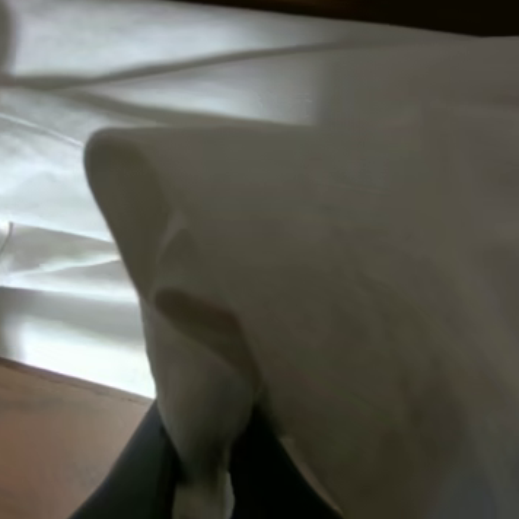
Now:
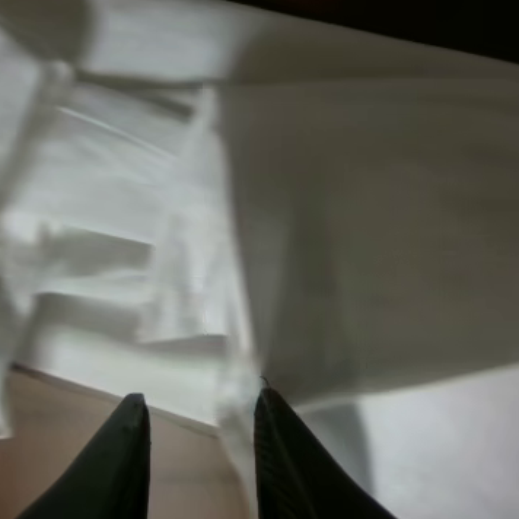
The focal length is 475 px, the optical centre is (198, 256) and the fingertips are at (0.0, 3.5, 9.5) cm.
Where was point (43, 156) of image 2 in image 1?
out of view
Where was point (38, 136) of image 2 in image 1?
out of view
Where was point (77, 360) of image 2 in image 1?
[42, 348]
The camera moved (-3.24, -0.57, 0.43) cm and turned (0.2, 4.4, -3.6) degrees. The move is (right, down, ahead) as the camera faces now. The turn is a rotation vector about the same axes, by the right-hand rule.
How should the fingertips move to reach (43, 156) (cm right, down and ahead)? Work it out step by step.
Match in image 1: out of view, so can't triangulate
Depth ≈ 12.9 cm
Right of the camera = (x - centre x) * depth / focal length = (43 - 198) * 12.9 / 475 = -4.2 cm
Down from the camera = (y - centre y) * depth / focal length = (156 - 256) * 12.9 / 475 = -2.7 cm
Offset = (right, down, depth) - fingertips = (-4.2, -2.7, 12.9) - (0.0, 3.5, 9.5) = (-4.2, -6.2, 3.4) cm
Between the fingers? no
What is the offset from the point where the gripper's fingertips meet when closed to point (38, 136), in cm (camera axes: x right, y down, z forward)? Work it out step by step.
Match in image 1: out of view, so can't triangulate
Depth ≈ 12.6 cm
Right of the camera = (x - centre x) * depth / focal length = (38 - 198) * 12.6 / 475 = -4.2 cm
Down from the camera = (y - centre y) * depth / focal length = (136 - 256) * 12.6 / 475 = -3.2 cm
Offset = (right, down, depth) - fingertips = (-4.2, -3.2, 12.6) - (0.0, 3.5, 9.5) = (-4.2, -6.7, 3.1) cm
Between the fingers? no
